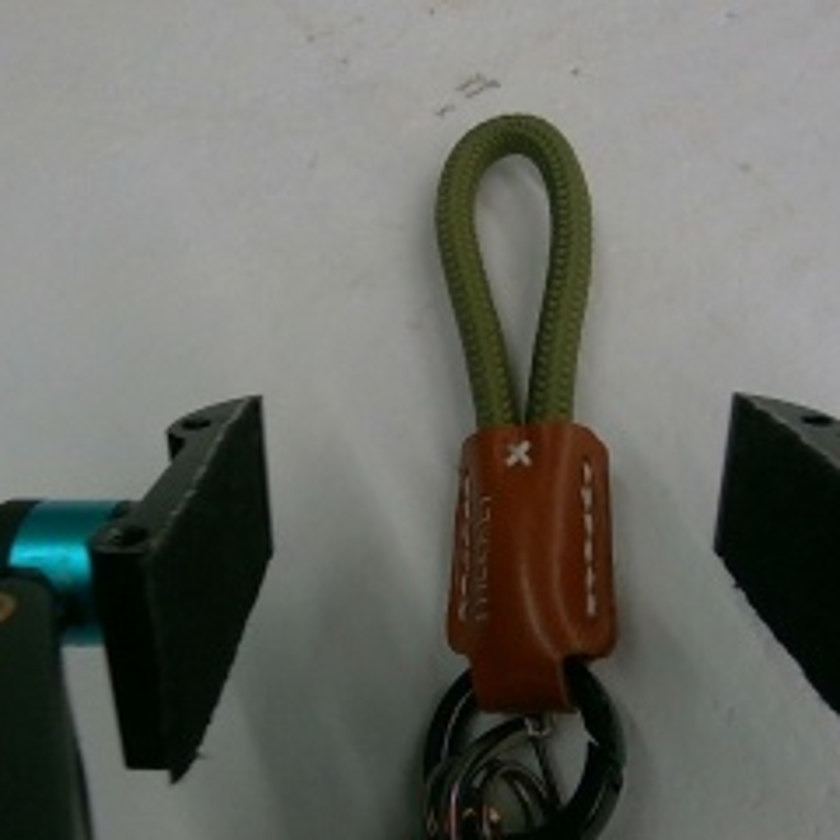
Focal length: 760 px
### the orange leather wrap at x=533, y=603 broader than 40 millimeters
Nope.

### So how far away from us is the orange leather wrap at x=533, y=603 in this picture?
100 millimeters.

